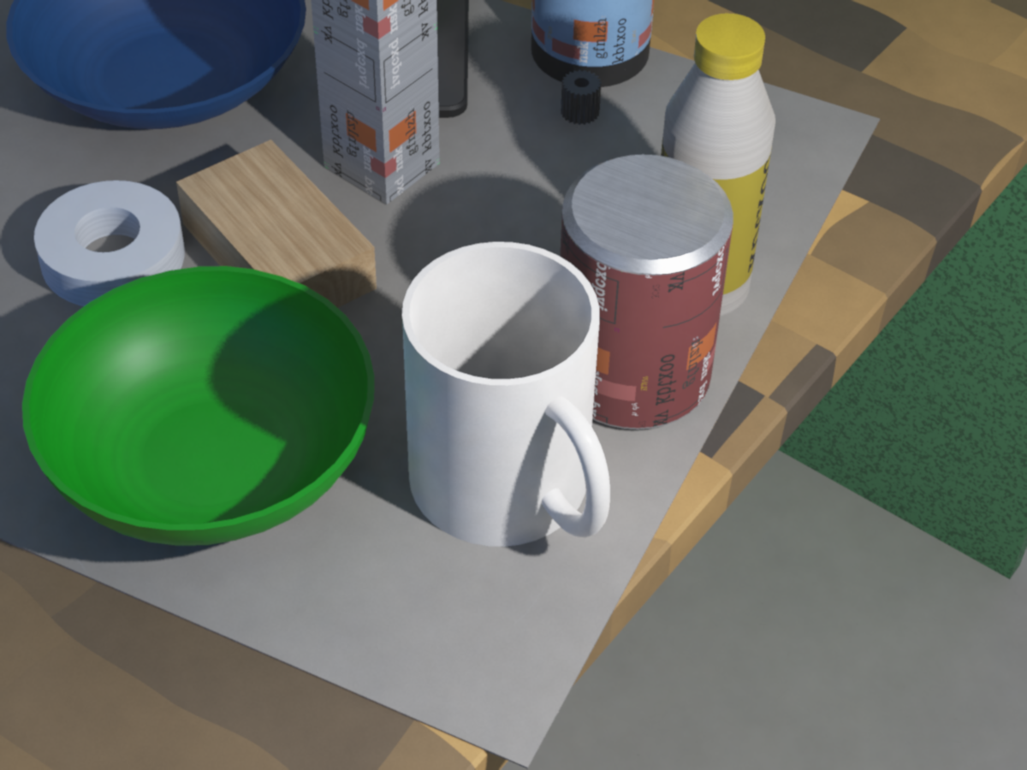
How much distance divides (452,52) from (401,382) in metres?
0.236

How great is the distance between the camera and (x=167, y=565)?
825 mm

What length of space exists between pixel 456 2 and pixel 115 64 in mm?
193

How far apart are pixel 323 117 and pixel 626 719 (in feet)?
2.601

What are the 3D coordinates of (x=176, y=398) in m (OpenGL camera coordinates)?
(-0.156, -0.006, -0.882)

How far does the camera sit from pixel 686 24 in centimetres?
108.0

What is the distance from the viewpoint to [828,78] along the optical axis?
3.445 feet

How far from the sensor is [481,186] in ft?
3.235

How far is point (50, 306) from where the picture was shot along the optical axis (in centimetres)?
92.5

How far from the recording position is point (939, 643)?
166.5 cm

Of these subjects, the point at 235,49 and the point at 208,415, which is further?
the point at 235,49

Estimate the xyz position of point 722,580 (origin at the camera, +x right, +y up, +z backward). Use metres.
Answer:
(0.188, -0.176, -1.707)

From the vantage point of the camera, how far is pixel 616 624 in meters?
0.830

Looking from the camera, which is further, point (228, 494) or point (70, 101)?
point (70, 101)

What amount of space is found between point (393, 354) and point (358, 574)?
0.423 ft

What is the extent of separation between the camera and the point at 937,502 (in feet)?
5.608

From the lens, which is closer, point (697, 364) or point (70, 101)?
point (697, 364)
